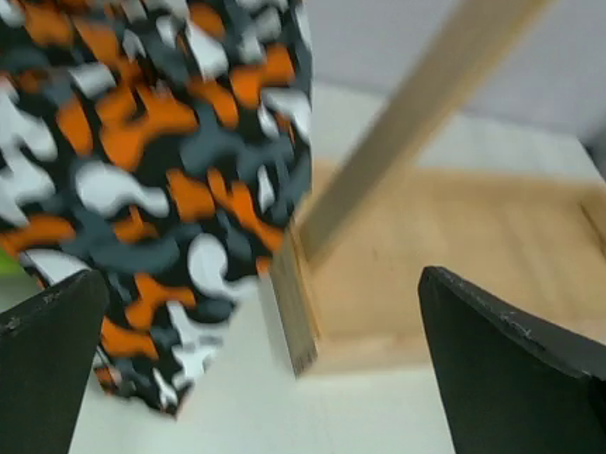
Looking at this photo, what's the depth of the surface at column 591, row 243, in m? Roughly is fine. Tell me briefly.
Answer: The camera is separated from the surface at column 591, row 243 by 0.82 m.
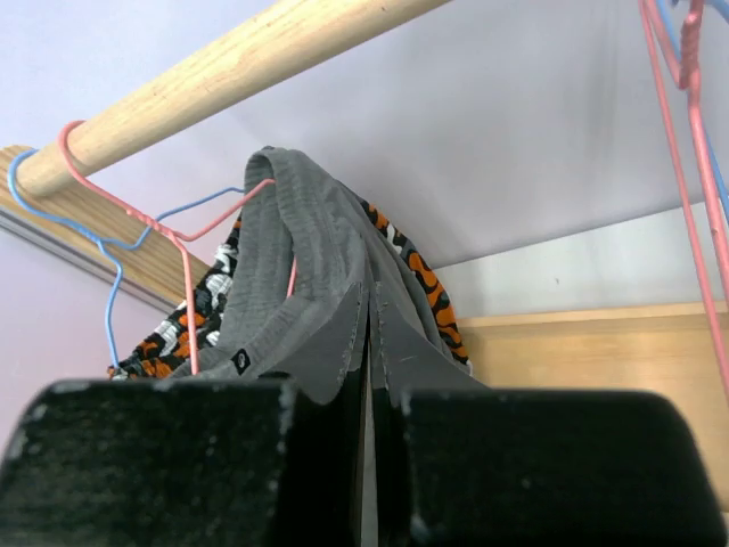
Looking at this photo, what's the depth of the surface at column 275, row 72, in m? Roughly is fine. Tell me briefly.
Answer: The camera is separated from the surface at column 275, row 72 by 0.21 m.
